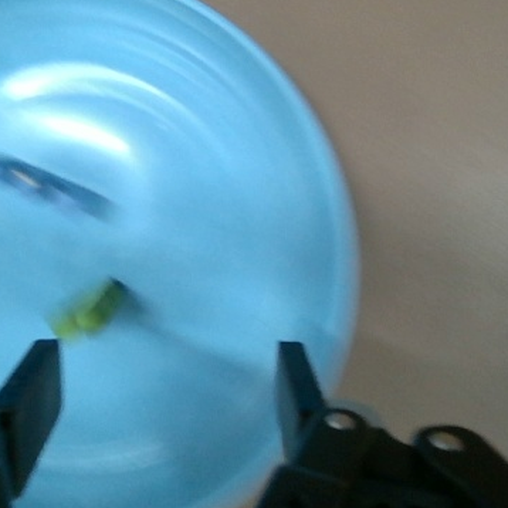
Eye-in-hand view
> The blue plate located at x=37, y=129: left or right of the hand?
left
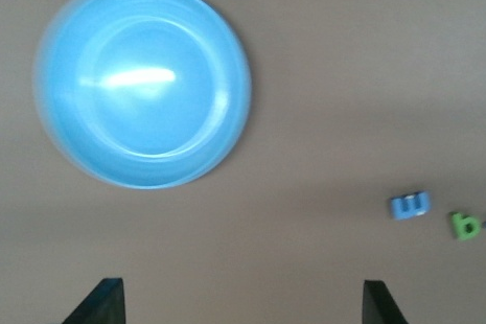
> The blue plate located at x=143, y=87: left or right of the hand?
left
